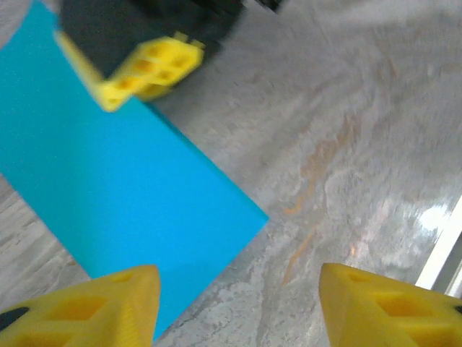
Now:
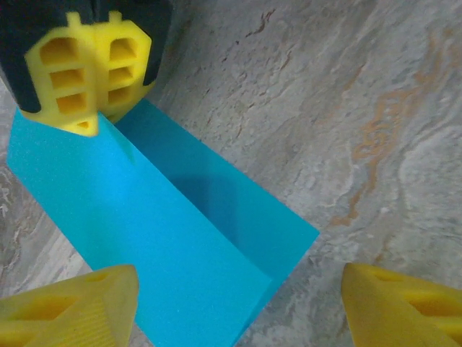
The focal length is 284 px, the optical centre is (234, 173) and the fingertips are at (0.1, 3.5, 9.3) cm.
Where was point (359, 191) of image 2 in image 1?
[302, 194]
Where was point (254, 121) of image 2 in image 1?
[241, 138]
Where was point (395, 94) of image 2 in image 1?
[327, 142]
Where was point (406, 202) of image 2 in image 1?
[327, 203]
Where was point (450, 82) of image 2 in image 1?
[352, 143]
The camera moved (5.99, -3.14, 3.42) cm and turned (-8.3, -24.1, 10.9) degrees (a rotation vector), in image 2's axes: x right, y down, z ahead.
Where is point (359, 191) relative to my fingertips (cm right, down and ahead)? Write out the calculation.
In image 1: (302, 194)
Lens distortion: small
Corrected for the turn = (302, 194) rotated by (8.3, 24.1, -10.9) degrees = (452, 123)
Parallax in x = 452 - 359 = 93 px
Pixels from centre = 452 - 234 = 218 px
Depth = (focal length * move right - pixels from centre * move ahead) / parallax = (284 * 5.99 - 218 * 3.42) / 93 = (1701.16 - 745.56) / 93 = 955.6 / 93 = 10.3 cm
Right of the camera = (x - centre x) * depth / focal length = (359 - 234) * 10.3 / 284 = 4.5 cm
Down from the camera = (y - centre y) * depth / focal length = (191 - 173) * 10.3 / 284 = 0.7 cm
From the fingertips = (right, down, depth) - fingertips = (4.5, 0.7, 10.3) - (0.1, 3.5, 9.3) = (4.4, -2.8, 1.0) cm
Between the fingers? no
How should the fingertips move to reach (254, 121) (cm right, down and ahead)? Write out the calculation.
In image 1: (241, 138)
Lens distortion: small
Corrected for the turn = (241, 138) rotated by (8.3, 24.1, -10.9) degrees = (359, 76)
Parallax in x = 359 - 254 = 105 px
Pixels from centre = 359 - 234 = 125 px
Depth = (focal length * move right - pixels from centre * move ahead) / parallax = (284 * 5.99 - 125 * 3.42) / 105 = (1701.16 - 427.5) / 105 = 1273.66 / 105 = 12.1 cm
Right of the camera = (x - centre x) * depth / focal length = (254 - 234) * 12.1 / 284 = 0.9 cm
Down from the camera = (y - centre y) * depth / focal length = (121 - 173) * 12.1 / 284 = -2.2 cm
From the fingertips = (right, down, depth) - fingertips = (0.9, -2.2, 12.1) - (0.1, 3.5, 9.3) = (0.8, -5.7, 2.8) cm
Between the fingers? no
